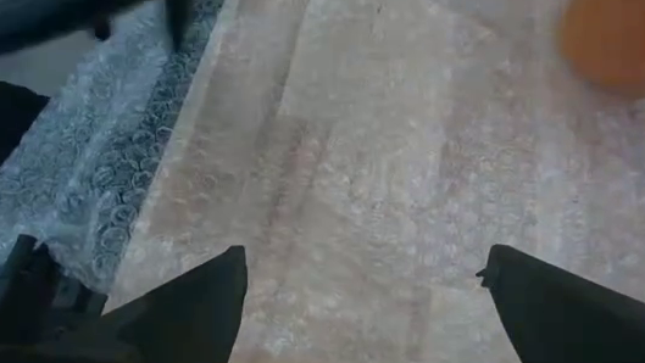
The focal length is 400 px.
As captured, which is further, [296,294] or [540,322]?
[296,294]

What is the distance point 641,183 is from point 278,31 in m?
0.208

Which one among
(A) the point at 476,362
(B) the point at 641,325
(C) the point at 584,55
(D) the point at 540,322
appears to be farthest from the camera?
(C) the point at 584,55

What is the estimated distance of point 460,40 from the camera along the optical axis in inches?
8.94

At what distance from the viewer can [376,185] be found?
192 mm

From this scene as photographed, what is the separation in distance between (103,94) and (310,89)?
0.395 feet

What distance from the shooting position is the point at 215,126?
215 millimetres

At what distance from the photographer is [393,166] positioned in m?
0.196

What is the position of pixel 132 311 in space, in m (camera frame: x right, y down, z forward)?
(-0.033, 0.022, 0.067)

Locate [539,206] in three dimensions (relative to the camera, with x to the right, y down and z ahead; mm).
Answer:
(101, 12, 181)

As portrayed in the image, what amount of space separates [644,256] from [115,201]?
0.246 metres

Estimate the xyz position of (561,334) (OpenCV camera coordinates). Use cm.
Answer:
(4.7, 3.0, 7.6)

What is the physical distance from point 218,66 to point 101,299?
0.138 meters

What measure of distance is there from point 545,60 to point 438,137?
0.262ft

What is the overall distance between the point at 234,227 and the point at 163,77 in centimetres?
10.6

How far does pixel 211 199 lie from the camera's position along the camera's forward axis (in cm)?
19.6

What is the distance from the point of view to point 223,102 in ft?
0.725

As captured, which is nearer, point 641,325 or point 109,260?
point 641,325

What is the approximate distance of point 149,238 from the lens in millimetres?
189

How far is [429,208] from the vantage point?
18.4 cm

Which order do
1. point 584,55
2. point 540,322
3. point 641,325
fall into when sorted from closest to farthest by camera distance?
point 641,325, point 540,322, point 584,55

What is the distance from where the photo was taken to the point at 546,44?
22.1 centimetres
